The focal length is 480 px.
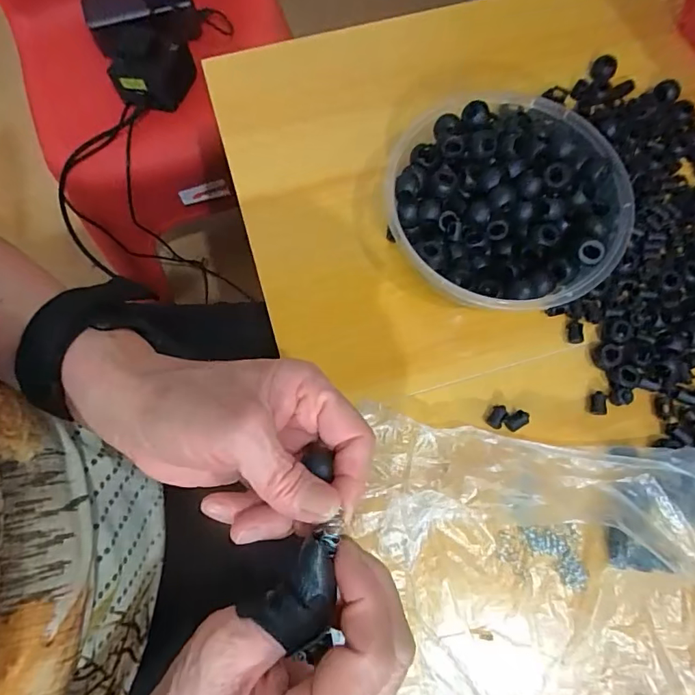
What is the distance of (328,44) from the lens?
381mm

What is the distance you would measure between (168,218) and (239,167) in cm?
34.4

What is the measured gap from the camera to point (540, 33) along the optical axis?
372mm

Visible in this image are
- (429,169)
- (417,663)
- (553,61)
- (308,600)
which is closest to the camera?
(308,600)

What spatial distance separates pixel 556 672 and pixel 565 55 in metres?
0.426

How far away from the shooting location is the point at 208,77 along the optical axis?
0.381 m

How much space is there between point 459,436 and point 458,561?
0.072 meters

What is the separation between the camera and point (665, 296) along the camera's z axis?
1.054 ft

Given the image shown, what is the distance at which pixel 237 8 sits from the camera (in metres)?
0.695

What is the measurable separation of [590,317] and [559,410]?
0.219 feet

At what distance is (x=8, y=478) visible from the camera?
228mm

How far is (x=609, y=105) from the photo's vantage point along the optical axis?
1.198 ft

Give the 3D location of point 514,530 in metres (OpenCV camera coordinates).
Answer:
(0.098, 0.108, 0.286)

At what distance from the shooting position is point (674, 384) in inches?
11.99

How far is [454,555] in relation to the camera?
0.283m

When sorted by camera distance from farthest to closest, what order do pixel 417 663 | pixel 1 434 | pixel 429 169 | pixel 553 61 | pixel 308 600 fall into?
pixel 553 61 > pixel 429 169 > pixel 417 663 > pixel 1 434 > pixel 308 600

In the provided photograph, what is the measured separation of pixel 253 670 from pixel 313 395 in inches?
4.13

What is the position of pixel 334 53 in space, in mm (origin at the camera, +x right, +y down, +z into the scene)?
(-10, -229, 377)

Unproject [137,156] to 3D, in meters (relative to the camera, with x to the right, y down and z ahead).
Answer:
(-0.254, -0.230, 0.584)

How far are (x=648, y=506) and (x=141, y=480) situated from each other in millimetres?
309

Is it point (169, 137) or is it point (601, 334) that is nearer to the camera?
point (601, 334)

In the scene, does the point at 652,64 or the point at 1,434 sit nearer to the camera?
the point at 1,434

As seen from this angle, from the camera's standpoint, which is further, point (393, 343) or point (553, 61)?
point (553, 61)
